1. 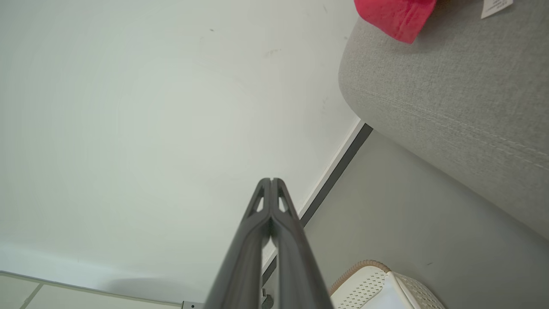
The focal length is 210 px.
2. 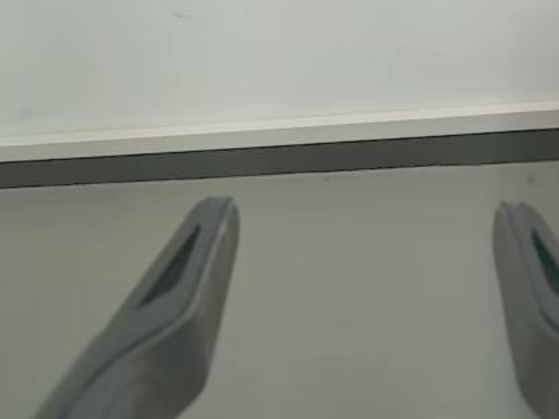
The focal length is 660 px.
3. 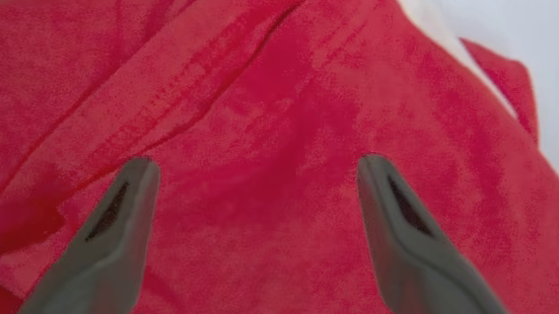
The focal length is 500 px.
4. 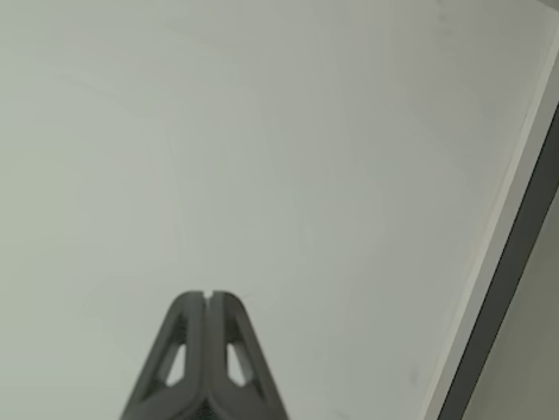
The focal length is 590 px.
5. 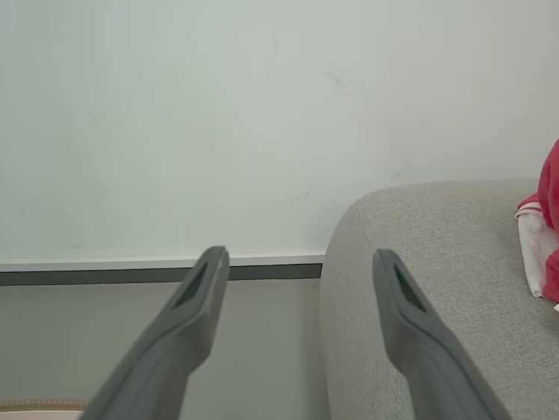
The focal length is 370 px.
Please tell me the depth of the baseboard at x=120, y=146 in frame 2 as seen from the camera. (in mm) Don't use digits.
Seven hundred twenty-three millimetres
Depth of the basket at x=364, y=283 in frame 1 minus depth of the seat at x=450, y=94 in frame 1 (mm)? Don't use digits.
Two hundred eighty-three millimetres
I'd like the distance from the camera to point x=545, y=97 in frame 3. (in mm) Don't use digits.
One hundred eighty-two millimetres
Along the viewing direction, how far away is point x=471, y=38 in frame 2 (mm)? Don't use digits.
Five hundred sixty-eight millimetres
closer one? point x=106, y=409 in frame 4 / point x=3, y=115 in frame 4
Point x=3, y=115 in frame 4
